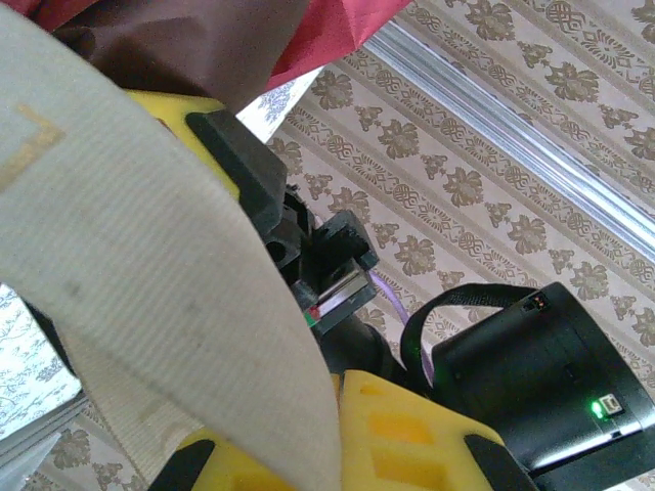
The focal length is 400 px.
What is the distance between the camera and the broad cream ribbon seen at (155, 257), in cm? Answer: 4.9 cm
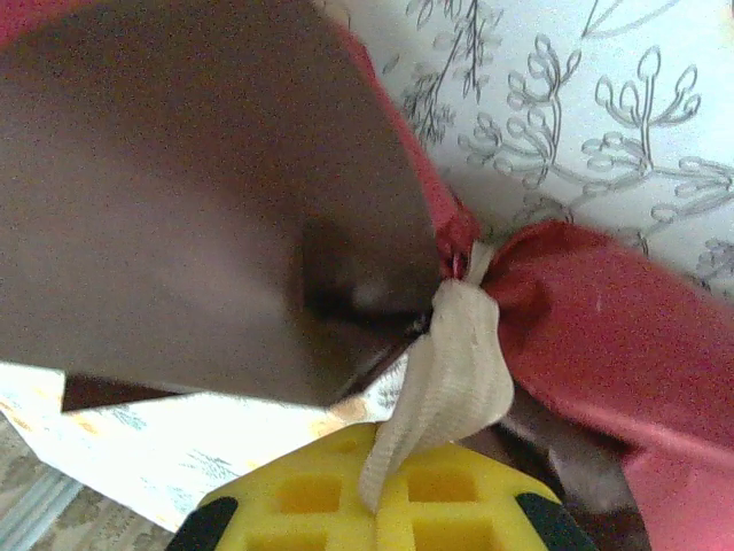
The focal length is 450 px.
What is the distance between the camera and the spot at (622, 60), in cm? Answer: 9.7 cm
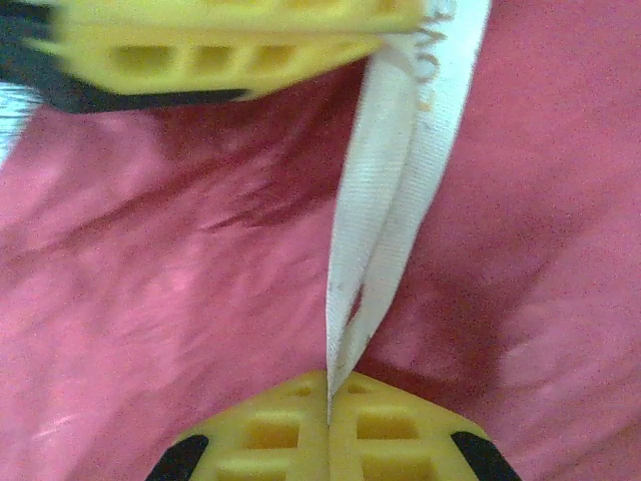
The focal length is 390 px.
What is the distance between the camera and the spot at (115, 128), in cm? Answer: 10.2 cm
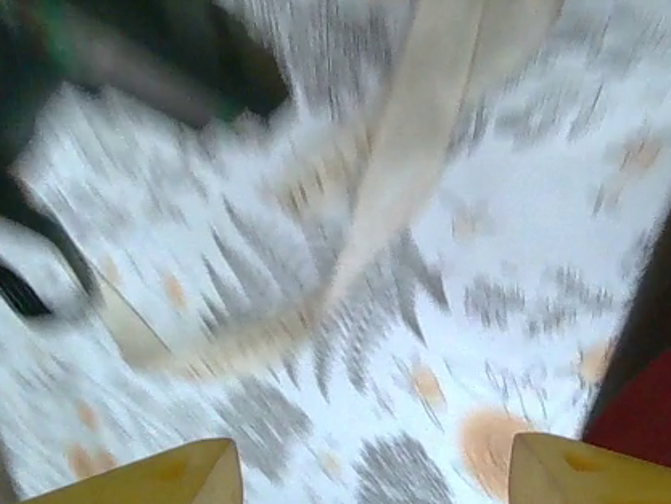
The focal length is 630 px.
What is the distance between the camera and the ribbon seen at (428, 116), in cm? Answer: 21.5 cm
